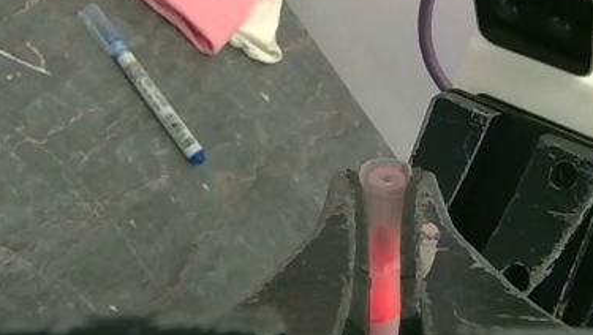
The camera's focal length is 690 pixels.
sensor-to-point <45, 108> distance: 16.8 inches
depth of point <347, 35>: 29.7 inches
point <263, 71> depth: 24.5 inches
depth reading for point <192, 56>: 22.1 inches
